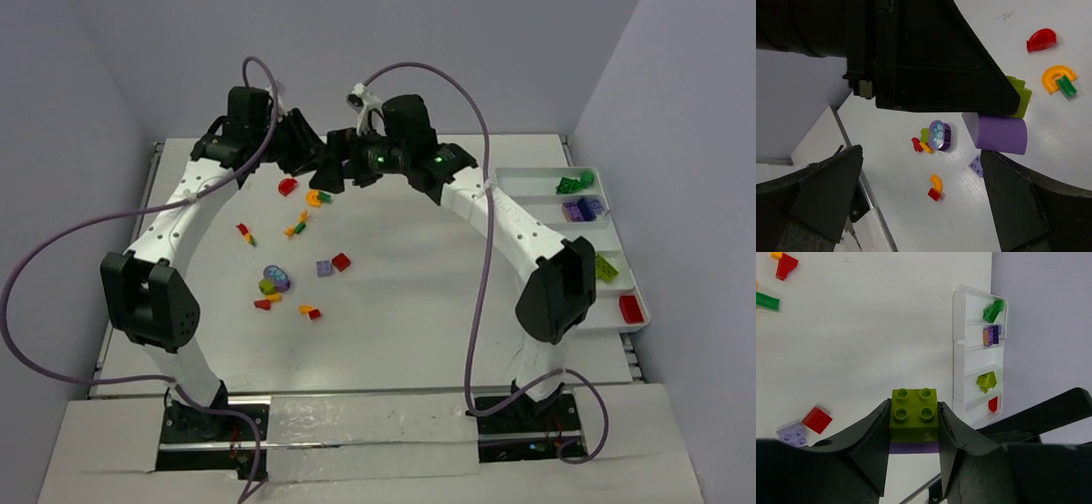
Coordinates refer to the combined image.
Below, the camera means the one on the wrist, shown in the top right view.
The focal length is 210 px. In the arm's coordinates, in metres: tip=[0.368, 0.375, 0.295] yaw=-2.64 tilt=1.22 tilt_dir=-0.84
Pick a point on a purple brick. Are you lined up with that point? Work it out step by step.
Purple brick: at (1000, 134)
Spot straight below the gripper: (1007, 170)
Offset right in the image: about 0.056 m, ignoring height (the point only appears left of the landing spot because of the viewpoint)
Offset up in the image: about 0.006 m
Image right, in the arm's axes = (cos(yaw), sin(yaw)) = (cos(-2.64), sin(-2.64)) = (-0.877, -0.481)
Image up, in the arm's axes = (-sin(yaw), cos(yaw)) = (0.481, -0.877)
Move = offset right * image right + offset up * image up = 0.056 * (-0.877, -0.481) + 0.006 * (0.481, -0.877) = (-0.046, -0.032) m
Target = tip + move = (0.368, 0.375) + (-0.046, -0.032) = (0.322, 0.343) m
Length of the move = sqrt((-0.046)^2 + (-0.032)^2) = 0.056 m
Lined up (within 0.02 m)? 0.056 >= 0.02, so no
